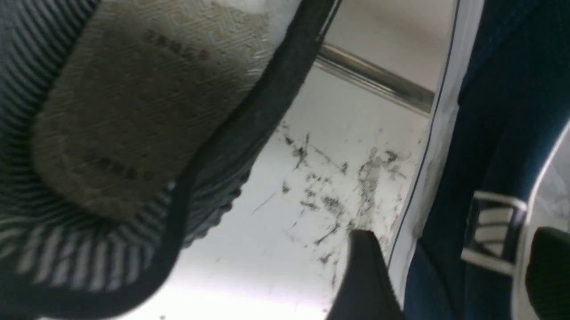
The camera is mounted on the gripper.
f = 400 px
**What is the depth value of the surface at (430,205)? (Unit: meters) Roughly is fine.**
0.15 meters

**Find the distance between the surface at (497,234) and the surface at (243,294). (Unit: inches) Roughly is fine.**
6 inches

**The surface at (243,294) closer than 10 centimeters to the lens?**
No

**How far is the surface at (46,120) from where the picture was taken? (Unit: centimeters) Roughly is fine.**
13 centimeters

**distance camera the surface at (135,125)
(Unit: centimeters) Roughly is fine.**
14 centimeters

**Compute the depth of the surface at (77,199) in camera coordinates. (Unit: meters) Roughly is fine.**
0.13 meters

